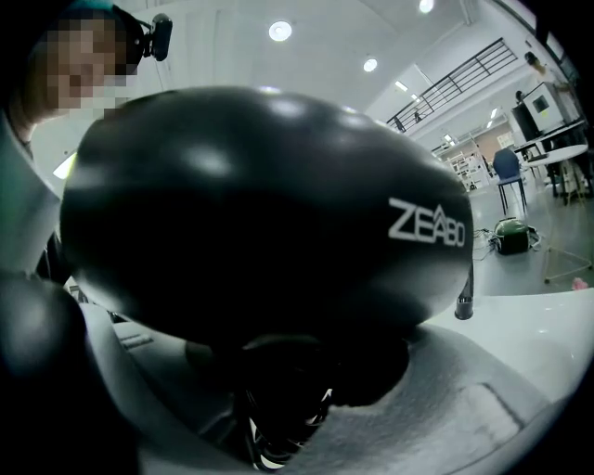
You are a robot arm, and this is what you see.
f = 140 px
The camera sees the dryer at column 260, row 214 at a depth of 5.2 centimeters.
Along the camera's viewing axis, the spot at pixel column 402, row 128 is 346.1 centimeters out.
The range from the camera to the spot at pixel column 365, row 175 is 5.9 centimeters.
The estimated depth of the spot at pixel column 377, row 177 from the camera is 6.0 centimeters.
The spot at pixel column 237, row 162 is at a depth of 5.1 centimeters.
By my estimate, the spot at pixel column 388, row 237 is 6.1 centimeters from the camera.
The distance from the camera to the spot at pixel column 395, row 201 is 6.2 centimeters.
